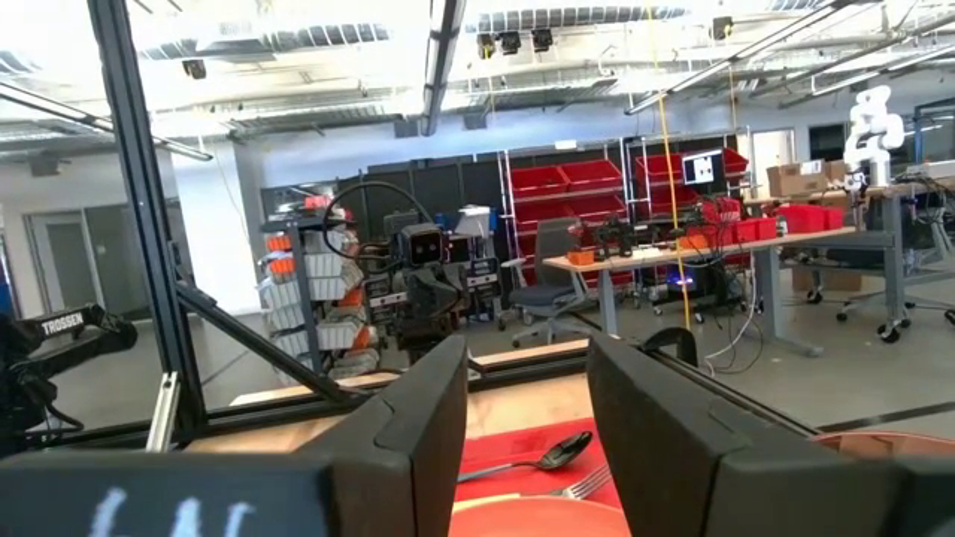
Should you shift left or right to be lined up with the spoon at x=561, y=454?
Right
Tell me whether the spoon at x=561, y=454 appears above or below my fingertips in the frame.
Below
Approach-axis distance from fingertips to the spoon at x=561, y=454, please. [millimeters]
Around 314 mm
